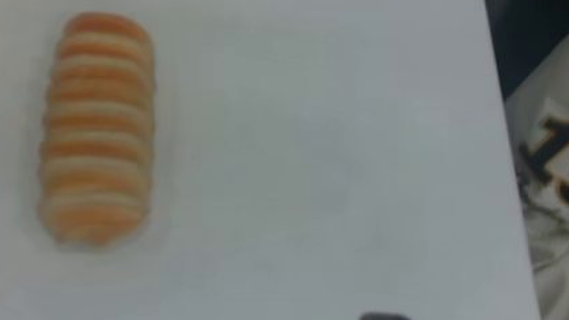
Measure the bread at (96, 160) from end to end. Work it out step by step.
Physical size ~ 13.9 cm
Endpoints: (96, 14), (96, 244)
Size in the image = 244 - 14 = 230 px
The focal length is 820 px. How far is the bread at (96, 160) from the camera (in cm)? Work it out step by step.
Distance from the camera = focal length * physical size / size in the image = 820 * 13.9 / 230 = 49.6 cm
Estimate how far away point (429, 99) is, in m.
0.558
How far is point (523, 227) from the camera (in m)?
0.533
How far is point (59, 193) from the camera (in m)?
0.444
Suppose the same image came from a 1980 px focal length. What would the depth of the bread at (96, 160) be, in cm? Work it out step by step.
Distance from the camera = focal length * physical size / size in the image = 1980 * 13.9 / 230 = 119.7 cm
